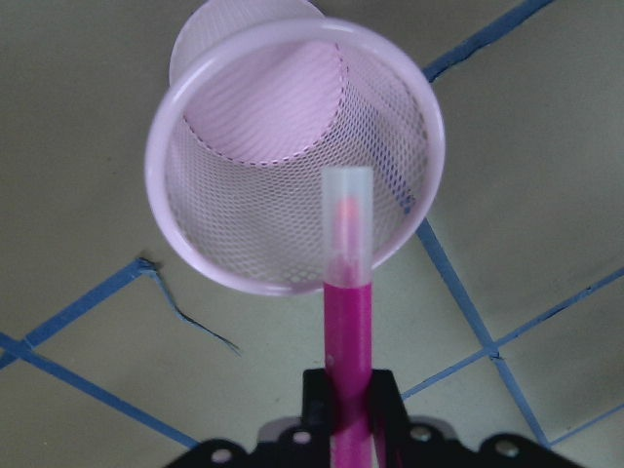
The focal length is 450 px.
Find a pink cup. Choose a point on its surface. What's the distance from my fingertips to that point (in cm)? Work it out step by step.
Where the fingertips would meet: pixel (347, 397), depth ≈ 16.0 cm
Pink cup: pixel (223, 219), depth ≈ 17.0 cm
Forward = object depth - fingertip depth = 17.0 - 16.0 = 1.0 cm
Right of the fingertips ≈ -4.6 cm
Down from the fingertips ≈ -6.3 cm
Straight-line distance = √(forward² + right² + down²) = √(1.0² + (-4.6)² + (-6.3)²) = 7.9 cm
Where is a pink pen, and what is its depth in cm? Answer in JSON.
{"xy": [349, 311], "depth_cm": 14.2}
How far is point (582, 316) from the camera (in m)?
0.385
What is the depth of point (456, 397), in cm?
41.1
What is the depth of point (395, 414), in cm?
12.5
